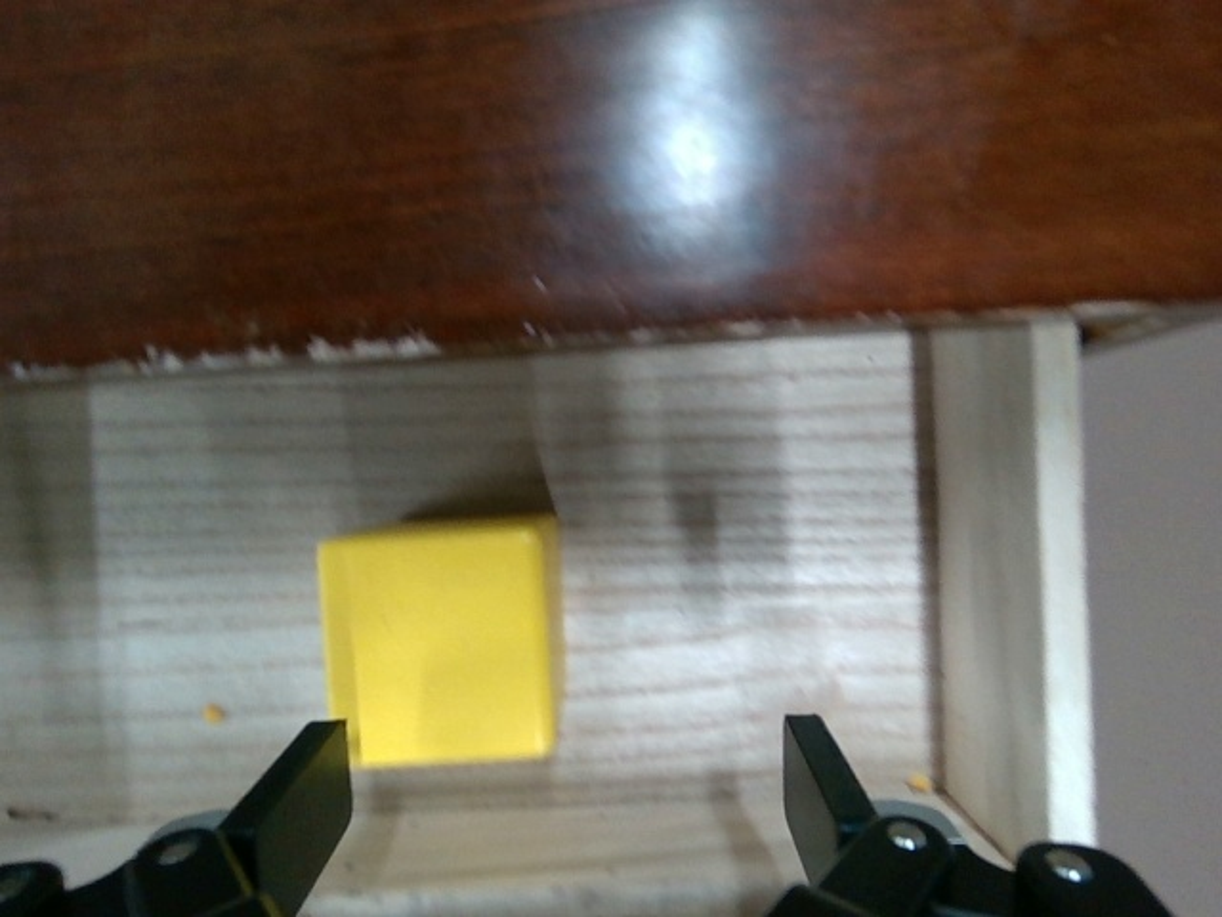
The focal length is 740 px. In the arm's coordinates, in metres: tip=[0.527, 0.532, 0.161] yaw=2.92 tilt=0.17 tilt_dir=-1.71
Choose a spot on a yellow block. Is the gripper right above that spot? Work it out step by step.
Yellow block: pixel (440, 642)
Where the gripper would land: (566, 730)
Offset right in the picture: about -0.026 m
Offset up in the picture: about 0.022 m
Picture right, in the arm's axes = (cos(yaw), sin(yaw)) = (cos(2.92), sin(2.92)) = (-0.976, 0.220)
Picture up, in the arm's axes = (-sin(yaw), cos(yaw)) = (-0.220, -0.976)
Move = offset right * picture right + offset up * picture up = -0.026 * (-0.976, 0.220) + 0.022 * (-0.220, -0.976) = (0.021, -0.027) m
Goal = tip + move = (0.527, 0.532) + (0.021, -0.027) = (0.548, 0.505) m
Distance to move = sqrt(0.021^2 + (-0.027)^2) = 0.034 m
Lined up (within 0.02 m)? 0.034 >= 0.02, so no
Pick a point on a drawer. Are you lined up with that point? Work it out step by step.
Drawer: pixel (764, 575)
Where the gripper would land: (566, 730)
Offset right in the picture: about 0.053 m
Offset up in the picture: about 0.029 m
Picture right, in the arm's axes = (cos(yaw), sin(yaw)) = (cos(2.92), sin(2.92)) = (-0.976, 0.220)
Picture up, in the arm's axes = (-sin(yaw), cos(yaw)) = (-0.220, -0.976)
Move = offset right * picture right + offset up * picture up = 0.053 * (-0.976, 0.220) + 0.029 * (-0.220, -0.976) = (-0.058, -0.017) m
Goal = tip + move = (0.527, 0.532) + (-0.058, -0.017) = (0.469, 0.515) m
Distance to move = sqrt((-0.058)^2 + (-0.017)^2) = 0.060 m
Lined up (within 0.02 m)? 0.060 >= 0.02, so no
